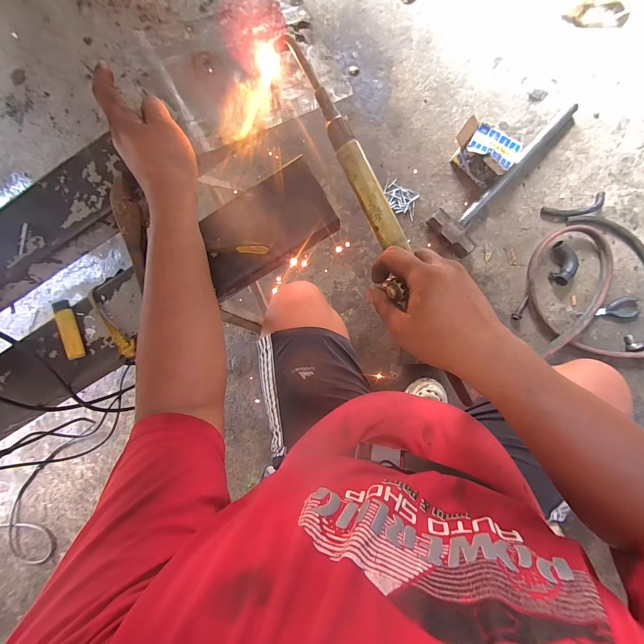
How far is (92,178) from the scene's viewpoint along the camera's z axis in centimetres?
40.8

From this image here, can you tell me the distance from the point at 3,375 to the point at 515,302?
3.595 feet

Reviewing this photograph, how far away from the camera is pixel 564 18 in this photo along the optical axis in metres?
0.782

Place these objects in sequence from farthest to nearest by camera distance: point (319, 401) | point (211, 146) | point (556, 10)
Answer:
point (556, 10) → point (319, 401) → point (211, 146)

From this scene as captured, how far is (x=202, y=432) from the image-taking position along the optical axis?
1.014 feet

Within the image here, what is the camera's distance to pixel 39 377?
407 mm

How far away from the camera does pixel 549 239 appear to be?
2.646 ft

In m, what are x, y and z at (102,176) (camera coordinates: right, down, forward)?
(-0.305, -0.203, 0.410)

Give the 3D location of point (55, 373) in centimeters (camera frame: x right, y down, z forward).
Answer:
(-36.9, 7.1, 40.8)

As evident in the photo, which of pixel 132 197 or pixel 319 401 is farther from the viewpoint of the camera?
pixel 319 401

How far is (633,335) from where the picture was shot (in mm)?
802

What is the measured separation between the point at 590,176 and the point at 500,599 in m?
1.040

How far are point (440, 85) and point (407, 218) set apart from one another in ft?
1.219

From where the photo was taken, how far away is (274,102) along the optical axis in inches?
15.28

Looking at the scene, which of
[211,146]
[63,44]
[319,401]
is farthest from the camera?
[63,44]

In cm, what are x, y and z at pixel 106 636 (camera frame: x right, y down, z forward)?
(-11.6, 16.9, 15.8)

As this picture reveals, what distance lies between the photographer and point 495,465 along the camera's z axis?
344mm

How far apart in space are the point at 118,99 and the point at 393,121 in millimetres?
756

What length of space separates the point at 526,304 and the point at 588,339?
191 millimetres

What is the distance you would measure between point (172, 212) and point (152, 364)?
16.9 cm

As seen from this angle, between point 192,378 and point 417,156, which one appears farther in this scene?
point 417,156

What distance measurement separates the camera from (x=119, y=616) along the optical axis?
0.547 feet

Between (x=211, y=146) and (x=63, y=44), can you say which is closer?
(x=211, y=146)
